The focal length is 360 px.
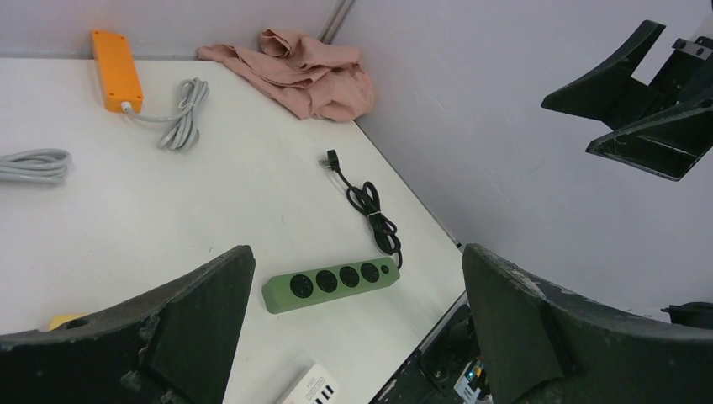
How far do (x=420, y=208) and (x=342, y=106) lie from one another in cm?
30.1

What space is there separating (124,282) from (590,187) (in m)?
0.82

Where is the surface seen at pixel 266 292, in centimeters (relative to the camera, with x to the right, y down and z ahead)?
(-13.6, 12.5, 51.4)

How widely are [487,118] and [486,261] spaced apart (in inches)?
30.04

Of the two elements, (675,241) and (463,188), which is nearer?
(675,241)

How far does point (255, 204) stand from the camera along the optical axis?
1.988 ft

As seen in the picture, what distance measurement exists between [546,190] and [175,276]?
726 mm

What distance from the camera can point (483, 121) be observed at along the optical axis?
81.9 centimetres

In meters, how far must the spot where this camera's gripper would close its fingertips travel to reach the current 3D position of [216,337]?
0.06

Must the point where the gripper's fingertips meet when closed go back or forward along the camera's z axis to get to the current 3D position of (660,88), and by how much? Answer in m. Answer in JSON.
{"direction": "forward", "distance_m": 0.198}

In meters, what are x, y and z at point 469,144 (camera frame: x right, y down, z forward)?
(0.253, -0.140, 0.854)

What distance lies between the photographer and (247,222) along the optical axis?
0.58 metres

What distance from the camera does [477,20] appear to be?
76.5 cm

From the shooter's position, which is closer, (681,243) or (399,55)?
(681,243)

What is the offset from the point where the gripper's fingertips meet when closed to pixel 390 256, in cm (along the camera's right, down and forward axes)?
(5.7, 8.3, 55.8)

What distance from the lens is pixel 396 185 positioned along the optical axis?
859mm

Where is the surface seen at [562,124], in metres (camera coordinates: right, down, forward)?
(0.406, -0.159, 0.729)

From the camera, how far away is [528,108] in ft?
2.48

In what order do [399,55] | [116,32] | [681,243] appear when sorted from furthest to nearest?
[399,55] → [681,243] → [116,32]

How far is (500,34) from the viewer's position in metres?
0.75

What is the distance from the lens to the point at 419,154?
939mm

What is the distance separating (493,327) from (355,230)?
58.9cm

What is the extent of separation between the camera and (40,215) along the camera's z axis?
16.77 inches

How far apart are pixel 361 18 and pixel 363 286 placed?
2.255 ft

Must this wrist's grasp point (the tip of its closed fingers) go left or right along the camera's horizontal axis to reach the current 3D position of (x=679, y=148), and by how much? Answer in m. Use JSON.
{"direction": "right", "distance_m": 0.262}

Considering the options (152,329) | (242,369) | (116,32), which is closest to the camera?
(152,329)

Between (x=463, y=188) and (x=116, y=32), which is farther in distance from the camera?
(x=463, y=188)
